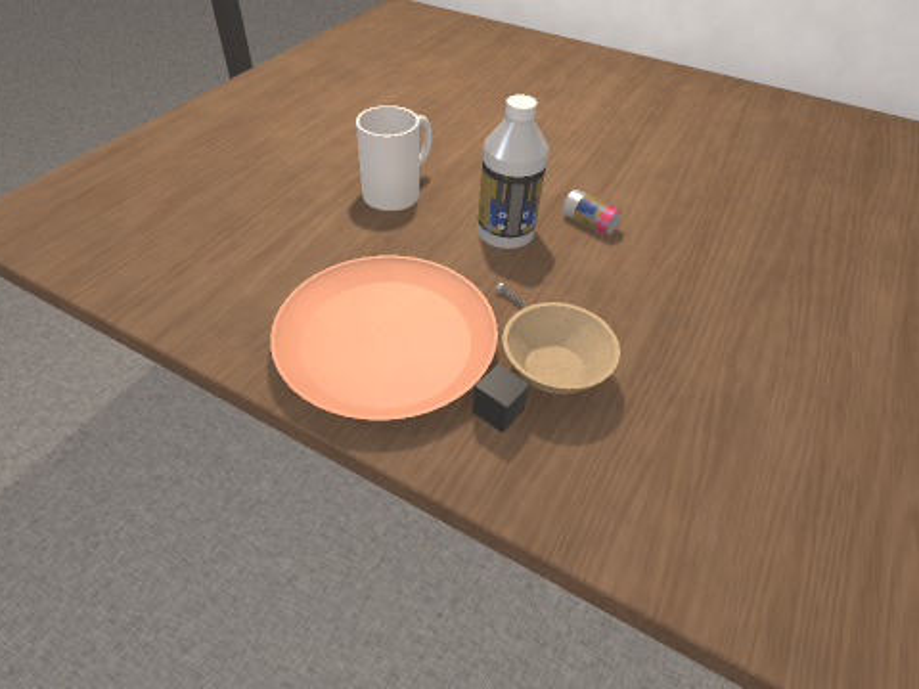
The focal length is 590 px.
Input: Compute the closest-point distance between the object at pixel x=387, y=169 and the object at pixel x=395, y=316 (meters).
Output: 0.112 m
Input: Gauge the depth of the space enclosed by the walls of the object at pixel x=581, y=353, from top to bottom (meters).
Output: 0.034 m
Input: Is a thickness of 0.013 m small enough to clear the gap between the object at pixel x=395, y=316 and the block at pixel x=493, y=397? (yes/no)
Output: No
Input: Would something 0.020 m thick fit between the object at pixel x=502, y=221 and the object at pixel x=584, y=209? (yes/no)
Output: Yes
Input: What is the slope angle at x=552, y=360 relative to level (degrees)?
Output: 0 degrees
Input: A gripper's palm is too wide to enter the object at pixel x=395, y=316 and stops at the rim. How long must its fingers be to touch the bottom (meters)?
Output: 0.017 m
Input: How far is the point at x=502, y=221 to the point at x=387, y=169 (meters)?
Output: 0.147 m
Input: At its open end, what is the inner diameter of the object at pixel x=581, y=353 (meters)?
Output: 0.096 m
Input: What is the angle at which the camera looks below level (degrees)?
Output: 48 degrees
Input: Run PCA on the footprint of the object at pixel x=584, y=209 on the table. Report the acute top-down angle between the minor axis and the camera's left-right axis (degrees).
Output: 50 degrees
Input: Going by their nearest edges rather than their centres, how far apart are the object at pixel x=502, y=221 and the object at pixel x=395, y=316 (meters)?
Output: 0.085 m
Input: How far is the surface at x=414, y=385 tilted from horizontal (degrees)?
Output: 0 degrees
